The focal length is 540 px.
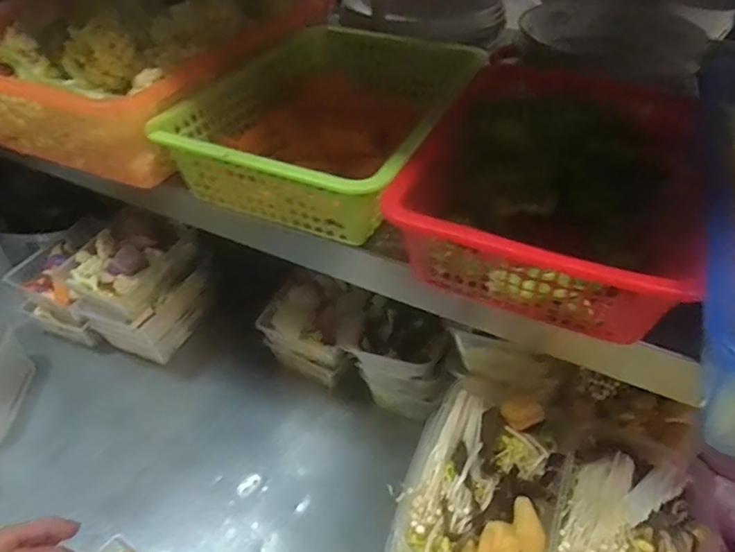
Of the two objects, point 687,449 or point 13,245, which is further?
point 13,245

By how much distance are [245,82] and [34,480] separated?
1.639ft

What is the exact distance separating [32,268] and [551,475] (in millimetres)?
686

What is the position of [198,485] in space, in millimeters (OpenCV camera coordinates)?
(-192, 239, 612)

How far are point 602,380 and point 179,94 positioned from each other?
0.462 meters

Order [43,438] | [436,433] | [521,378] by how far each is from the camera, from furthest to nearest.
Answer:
[43,438], [521,378], [436,433]

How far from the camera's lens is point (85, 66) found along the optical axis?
448mm

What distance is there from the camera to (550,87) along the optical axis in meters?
0.428

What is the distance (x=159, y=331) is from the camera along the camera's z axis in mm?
702

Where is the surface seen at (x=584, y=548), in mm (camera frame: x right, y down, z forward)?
(162, 205, 403)

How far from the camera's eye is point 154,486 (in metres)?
0.614

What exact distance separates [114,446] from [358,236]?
0.457 m

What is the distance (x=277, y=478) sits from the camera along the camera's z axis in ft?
2.012

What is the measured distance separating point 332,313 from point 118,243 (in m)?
0.282

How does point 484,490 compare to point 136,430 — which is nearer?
point 484,490

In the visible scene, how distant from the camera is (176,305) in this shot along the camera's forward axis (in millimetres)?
709

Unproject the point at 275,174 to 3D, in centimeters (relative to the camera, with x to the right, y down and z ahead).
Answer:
(-6.3, -6.9, 36.7)

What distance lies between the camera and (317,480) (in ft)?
2.012

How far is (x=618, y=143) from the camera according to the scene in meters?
0.404

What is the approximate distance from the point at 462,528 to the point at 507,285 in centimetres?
21.4

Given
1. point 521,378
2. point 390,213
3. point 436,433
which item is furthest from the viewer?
point 521,378

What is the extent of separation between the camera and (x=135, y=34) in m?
0.439

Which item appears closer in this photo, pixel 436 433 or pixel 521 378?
pixel 436 433
